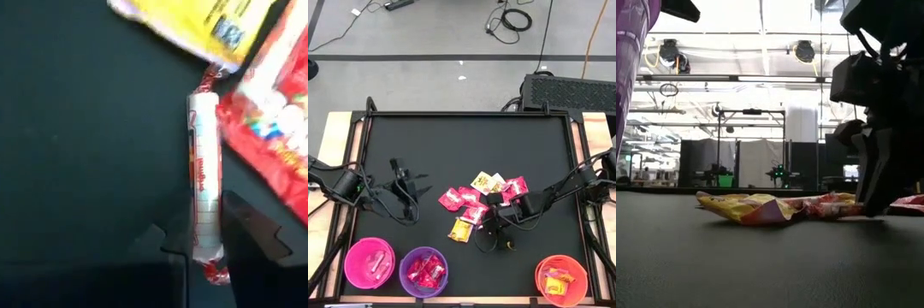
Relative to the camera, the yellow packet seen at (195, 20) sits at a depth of eleven centimetres.
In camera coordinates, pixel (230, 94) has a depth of eleven centimetres.
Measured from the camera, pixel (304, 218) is ten centimetres away.
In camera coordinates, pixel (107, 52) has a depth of twelve centimetres.
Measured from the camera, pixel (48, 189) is eleven centimetres away.
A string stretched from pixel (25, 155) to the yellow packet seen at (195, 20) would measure nine centimetres.
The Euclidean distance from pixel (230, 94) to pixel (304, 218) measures six centimetres.
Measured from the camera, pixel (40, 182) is eleven centimetres away.
